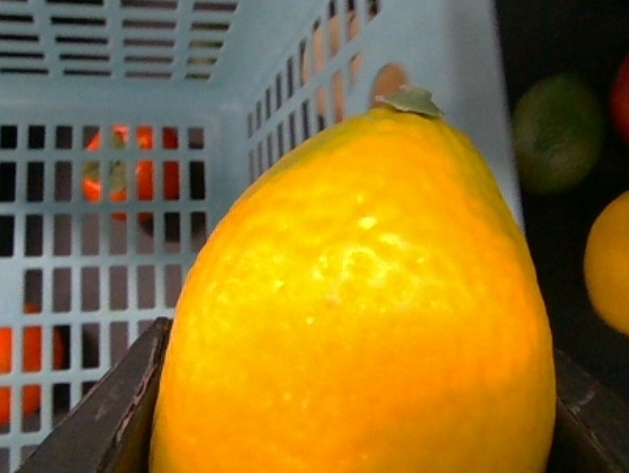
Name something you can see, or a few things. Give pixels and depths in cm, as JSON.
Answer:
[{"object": "lemon", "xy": [351, 353], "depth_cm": 6.8}]

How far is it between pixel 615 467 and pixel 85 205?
0.968 feet

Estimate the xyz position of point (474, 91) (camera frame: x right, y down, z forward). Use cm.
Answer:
(4.0, -3.6, 15.6)

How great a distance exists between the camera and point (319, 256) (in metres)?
0.07

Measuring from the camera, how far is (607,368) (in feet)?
1.30

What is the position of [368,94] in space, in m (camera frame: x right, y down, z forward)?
(0.017, -0.046, 0.201)

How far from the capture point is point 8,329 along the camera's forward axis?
30.5cm

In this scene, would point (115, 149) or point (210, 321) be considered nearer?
point (210, 321)

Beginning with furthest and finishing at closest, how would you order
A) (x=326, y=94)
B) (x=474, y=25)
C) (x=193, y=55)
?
(x=193, y=55)
(x=326, y=94)
(x=474, y=25)

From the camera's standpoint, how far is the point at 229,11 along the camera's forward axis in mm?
267

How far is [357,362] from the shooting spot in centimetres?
6.8

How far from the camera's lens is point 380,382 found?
0.222ft

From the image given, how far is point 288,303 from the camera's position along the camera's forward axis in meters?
0.07

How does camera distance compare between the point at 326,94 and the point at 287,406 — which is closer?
the point at 287,406

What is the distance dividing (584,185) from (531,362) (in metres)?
0.39

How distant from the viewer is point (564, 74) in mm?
433

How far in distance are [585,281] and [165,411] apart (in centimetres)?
35.1

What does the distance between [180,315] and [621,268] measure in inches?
13.08
